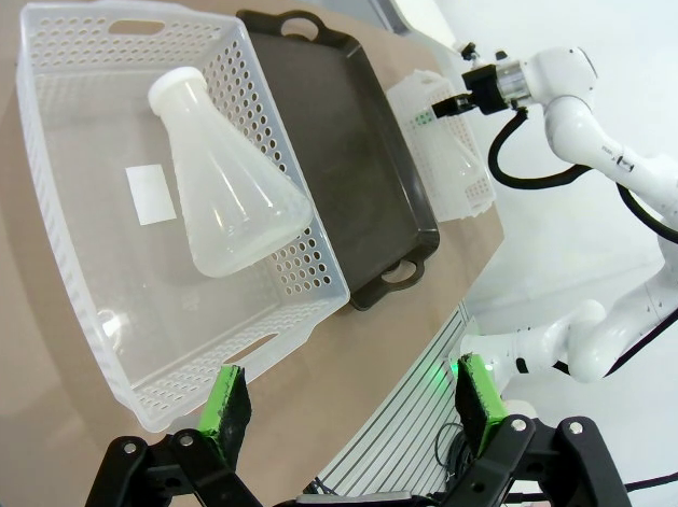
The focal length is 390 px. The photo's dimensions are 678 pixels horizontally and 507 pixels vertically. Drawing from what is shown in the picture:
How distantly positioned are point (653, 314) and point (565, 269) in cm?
94.2

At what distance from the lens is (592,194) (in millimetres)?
1339

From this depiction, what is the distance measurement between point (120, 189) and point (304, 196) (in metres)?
0.152

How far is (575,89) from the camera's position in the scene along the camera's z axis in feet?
1.678

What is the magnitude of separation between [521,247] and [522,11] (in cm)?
100.5

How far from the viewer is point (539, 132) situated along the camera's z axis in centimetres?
137.3

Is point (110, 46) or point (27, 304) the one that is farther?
point (110, 46)

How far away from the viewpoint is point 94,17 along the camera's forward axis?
20.8cm

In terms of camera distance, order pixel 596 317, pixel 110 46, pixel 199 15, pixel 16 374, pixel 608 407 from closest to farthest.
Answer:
1. pixel 16 374
2. pixel 110 46
3. pixel 199 15
4. pixel 596 317
5. pixel 608 407

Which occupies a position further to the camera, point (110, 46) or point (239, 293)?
point (239, 293)

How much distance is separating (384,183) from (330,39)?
0.831ft

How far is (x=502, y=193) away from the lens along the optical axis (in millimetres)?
1547

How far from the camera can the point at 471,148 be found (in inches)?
32.41

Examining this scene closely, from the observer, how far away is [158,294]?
0.938 ft

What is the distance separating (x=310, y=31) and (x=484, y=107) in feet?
1.093

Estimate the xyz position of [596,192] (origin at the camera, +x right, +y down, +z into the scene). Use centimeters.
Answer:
(104.0, -25.1, 132.4)

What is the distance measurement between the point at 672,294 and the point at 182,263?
86.0 centimetres

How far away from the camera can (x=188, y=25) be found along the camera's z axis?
0.929 feet

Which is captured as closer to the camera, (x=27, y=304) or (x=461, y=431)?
(x=27, y=304)

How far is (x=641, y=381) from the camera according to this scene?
4.372 feet

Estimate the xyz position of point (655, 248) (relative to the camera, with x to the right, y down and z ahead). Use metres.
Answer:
(1.322, -0.028, 1.244)

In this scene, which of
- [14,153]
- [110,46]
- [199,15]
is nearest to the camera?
[14,153]

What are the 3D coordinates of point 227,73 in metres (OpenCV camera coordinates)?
(-0.106, -0.173, 0.338)
